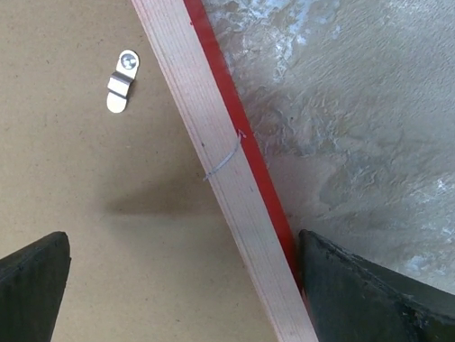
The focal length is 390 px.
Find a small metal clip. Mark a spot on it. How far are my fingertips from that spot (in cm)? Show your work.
Where the fingertips would meet: at (182, 242), depth ≈ 14.8 cm
Small metal clip: at (122, 77), depth ≈ 15.1 cm
Forward = object depth - fingertip depth = 15.1 - 14.8 = 0.3 cm
Right of the fingertips ≈ -2.3 cm
Down from the fingertips ≈ -6.3 cm
Distance = sqrt(forward^2 + right^2 + down^2) = sqrt(0.3^2 + (-2.3)^2 + (-6.3)^2) = 6.7 cm
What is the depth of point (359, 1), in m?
0.119
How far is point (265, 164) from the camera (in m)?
0.146
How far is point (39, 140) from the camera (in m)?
0.175
